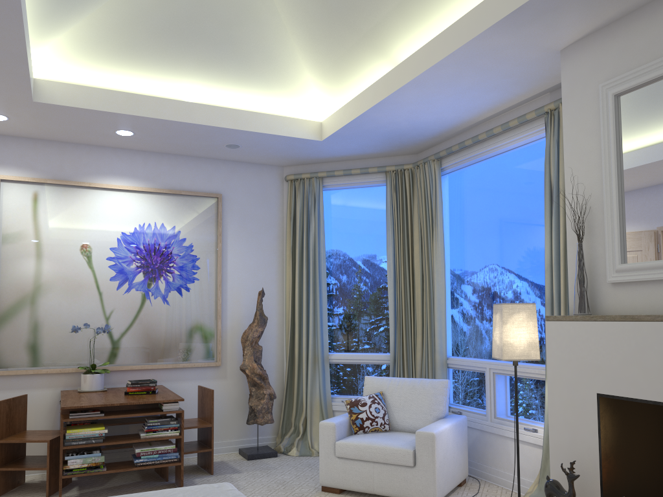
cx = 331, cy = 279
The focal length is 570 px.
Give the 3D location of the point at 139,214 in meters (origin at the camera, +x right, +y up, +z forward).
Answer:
(-1.55, 0.52, 4.63)

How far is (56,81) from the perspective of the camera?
12.4ft

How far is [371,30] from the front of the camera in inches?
137

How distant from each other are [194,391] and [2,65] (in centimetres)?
273

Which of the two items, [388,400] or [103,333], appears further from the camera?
[103,333]

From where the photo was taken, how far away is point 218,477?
4075 millimetres

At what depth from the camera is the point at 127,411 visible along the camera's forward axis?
3.78m

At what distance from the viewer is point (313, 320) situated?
4.95m

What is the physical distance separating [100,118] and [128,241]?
3.39 feet

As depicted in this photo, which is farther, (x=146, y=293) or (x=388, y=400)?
(x=146, y=293)

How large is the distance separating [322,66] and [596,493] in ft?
10.3

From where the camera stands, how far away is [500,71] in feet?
10.5

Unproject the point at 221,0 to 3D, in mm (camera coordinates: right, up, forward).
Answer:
(-690, 1751, 3604)

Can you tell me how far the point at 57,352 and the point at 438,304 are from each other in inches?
115

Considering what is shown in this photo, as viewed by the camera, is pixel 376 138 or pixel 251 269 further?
pixel 251 269

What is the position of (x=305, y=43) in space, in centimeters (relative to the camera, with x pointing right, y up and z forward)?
(-18, 161, 391)

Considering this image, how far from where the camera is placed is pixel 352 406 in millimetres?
3896

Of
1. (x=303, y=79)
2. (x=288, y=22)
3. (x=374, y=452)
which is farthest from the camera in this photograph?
(x=303, y=79)

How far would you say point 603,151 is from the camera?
8.78 feet

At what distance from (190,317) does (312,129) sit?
1.82 metres

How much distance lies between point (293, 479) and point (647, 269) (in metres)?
2.68

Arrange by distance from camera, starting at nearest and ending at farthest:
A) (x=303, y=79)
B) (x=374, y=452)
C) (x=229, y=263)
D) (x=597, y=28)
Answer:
(x=597, y=28) < (x=374, y=452) < (x=303, y=79) < (x=229, y=263)

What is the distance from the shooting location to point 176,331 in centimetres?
469
